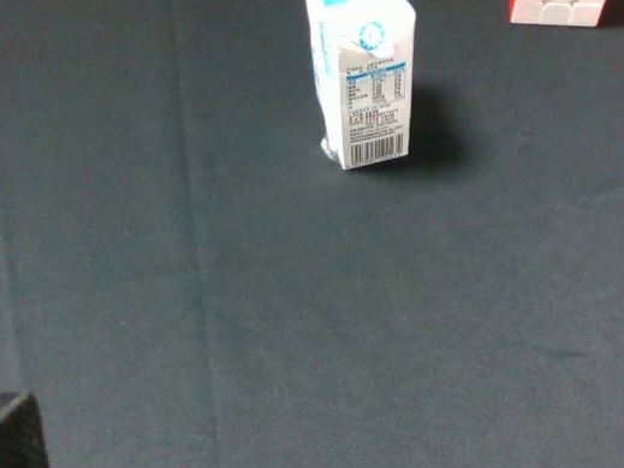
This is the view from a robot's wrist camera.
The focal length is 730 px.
the spot at pixel 536,344 depth value:
36.9 cm
measured depth of the spot at pixel 465,181:
42.5 cm
the spot at pixel 116,108 camera range:
45.9 cm
proximity winner the spot at pixel 563,403 vs the spot at pixel 540,86:
the spot at pixel 563,403
est. distance the spot at pixel 563,403 to the spot at pixel 536,344:
3.2 cm
